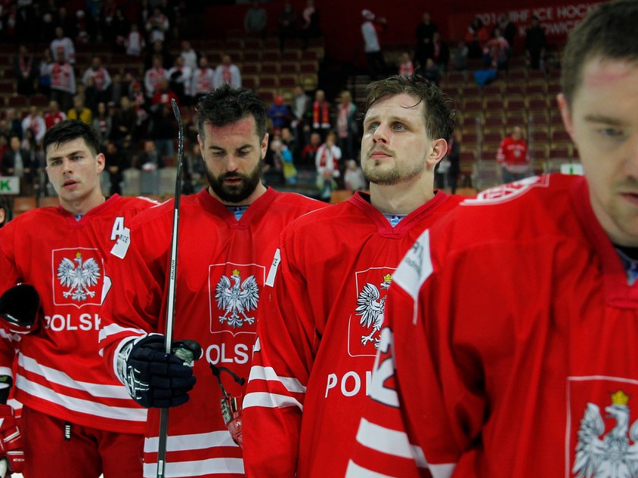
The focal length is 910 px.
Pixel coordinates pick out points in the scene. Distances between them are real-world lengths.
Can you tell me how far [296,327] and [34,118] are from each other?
41.5 ft

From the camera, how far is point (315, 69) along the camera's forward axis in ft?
56.0

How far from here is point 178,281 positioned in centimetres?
302

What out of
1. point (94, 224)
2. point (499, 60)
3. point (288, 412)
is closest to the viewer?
point (288, 412)

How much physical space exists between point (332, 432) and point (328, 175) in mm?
9305

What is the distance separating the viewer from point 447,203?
251 cm

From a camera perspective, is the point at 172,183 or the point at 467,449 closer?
the point at 467,449

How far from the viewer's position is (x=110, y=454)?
335cm

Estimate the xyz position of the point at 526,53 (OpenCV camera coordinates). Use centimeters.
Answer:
(366, -327, 1609)

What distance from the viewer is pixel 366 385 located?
2220 mm

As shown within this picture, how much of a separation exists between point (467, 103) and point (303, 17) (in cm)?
434

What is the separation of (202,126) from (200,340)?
28.8 inches

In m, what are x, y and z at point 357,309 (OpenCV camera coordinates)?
(0.10, 0.18, 2.27)

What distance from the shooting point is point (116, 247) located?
3.30m

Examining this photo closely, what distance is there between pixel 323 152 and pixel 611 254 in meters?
10.9

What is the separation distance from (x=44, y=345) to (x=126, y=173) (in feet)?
26.6

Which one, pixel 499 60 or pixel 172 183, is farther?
pixel 499 60

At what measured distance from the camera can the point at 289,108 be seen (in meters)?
14.2

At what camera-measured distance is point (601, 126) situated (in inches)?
47.8

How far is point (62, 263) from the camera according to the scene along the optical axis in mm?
3490

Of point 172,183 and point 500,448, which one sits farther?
point 172,183

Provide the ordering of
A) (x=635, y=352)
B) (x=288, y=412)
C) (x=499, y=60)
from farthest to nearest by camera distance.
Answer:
(x=499, y=60) → (x=288, y=412) → (x=635, y=352)

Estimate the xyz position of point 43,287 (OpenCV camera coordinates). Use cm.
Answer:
(-105, 18, 345)
